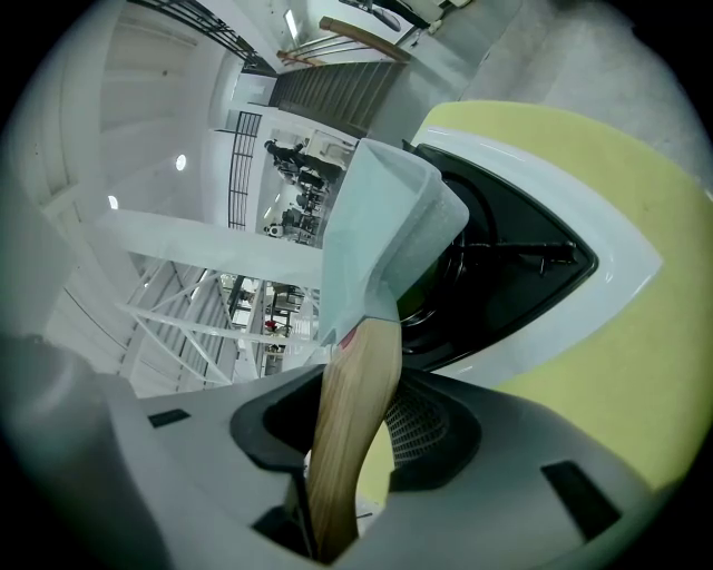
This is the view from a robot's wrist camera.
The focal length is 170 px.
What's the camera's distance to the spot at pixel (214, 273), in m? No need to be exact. about 1.11 meters
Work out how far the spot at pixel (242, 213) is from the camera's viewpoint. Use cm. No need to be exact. about 608 centimeters
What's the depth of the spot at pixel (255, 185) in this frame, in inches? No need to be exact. about 213 inches
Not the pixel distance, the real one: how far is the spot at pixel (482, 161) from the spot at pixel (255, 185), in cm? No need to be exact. about 758 centimeters
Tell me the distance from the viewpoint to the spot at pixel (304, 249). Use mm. about 1253 millimeters
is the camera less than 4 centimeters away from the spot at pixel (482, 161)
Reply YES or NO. NO
